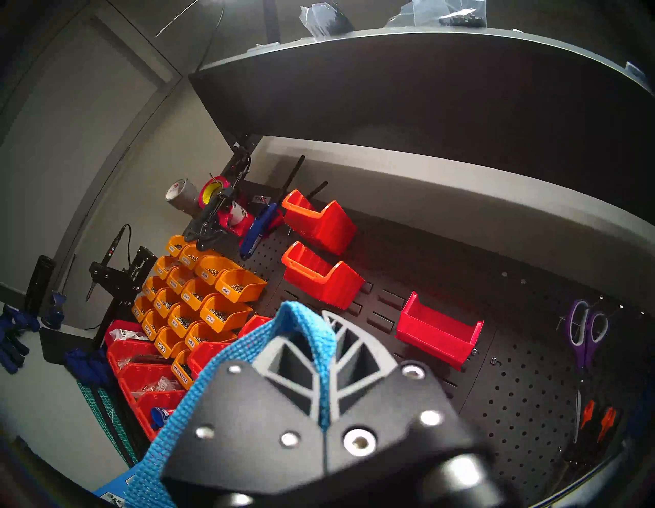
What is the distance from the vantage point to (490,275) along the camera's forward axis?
0.437m

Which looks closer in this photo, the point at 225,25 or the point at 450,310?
the point at 450,310

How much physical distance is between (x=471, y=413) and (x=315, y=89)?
71.1 cm

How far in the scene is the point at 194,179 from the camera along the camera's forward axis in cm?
121.7

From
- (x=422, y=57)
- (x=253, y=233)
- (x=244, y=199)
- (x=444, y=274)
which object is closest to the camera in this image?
(x=422, y=57)

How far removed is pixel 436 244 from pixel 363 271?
0.524 ft

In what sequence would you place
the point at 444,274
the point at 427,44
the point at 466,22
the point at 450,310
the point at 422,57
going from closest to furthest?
the point at 466,22
the point at 427,44
the point at 422,57
the point at 450,310
the point at 444,274

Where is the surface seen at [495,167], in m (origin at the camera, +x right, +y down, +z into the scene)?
(0.363, -0.179, 0.482)

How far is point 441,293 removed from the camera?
460 mm

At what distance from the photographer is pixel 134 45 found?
4.683 feet

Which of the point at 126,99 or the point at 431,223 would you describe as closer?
the point at 431,223

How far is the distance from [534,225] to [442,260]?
0.277 m

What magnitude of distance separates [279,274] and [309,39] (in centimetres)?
51.8

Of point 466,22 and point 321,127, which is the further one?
point 321,127

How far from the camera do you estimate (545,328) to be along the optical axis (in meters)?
0.364

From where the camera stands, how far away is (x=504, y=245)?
0.540m

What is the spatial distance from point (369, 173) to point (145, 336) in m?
0.821

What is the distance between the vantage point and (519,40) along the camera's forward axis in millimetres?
237

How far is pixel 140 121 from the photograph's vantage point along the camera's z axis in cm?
176.8

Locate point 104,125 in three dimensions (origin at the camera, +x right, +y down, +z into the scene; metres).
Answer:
(-1.665, -0.962, 1.555)

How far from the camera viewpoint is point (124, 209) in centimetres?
149.4

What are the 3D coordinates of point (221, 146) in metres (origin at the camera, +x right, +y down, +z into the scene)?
(-0.523, -0.541, 1.222)

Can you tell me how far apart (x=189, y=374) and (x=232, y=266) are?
293 mm
